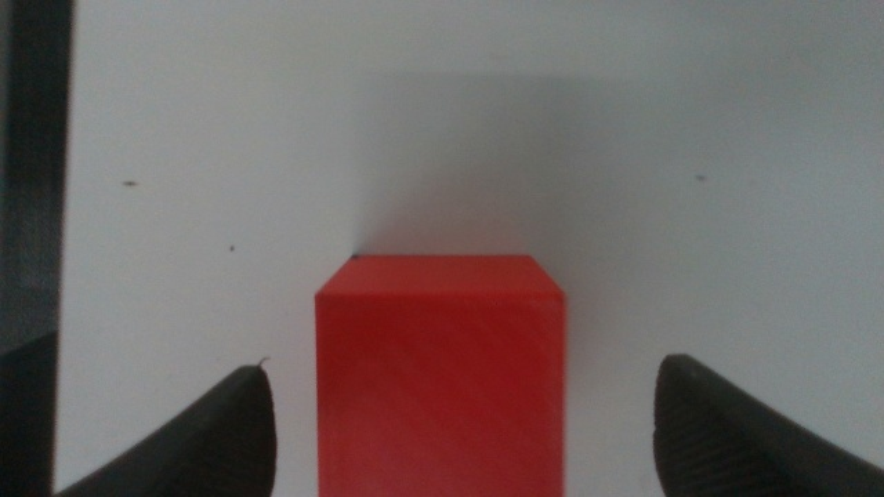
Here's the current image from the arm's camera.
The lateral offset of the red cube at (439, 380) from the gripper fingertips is 0.5 cm left.
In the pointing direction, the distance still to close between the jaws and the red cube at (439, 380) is 0.7 cm.
